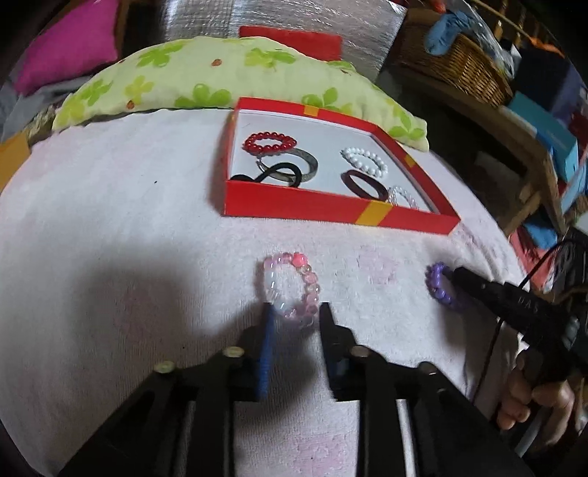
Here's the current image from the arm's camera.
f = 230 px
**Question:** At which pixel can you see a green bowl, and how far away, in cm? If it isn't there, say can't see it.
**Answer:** can't see it

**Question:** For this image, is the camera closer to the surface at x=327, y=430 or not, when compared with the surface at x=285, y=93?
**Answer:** Yep

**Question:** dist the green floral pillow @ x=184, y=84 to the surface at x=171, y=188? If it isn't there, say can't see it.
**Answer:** Just about 26.3 cm.

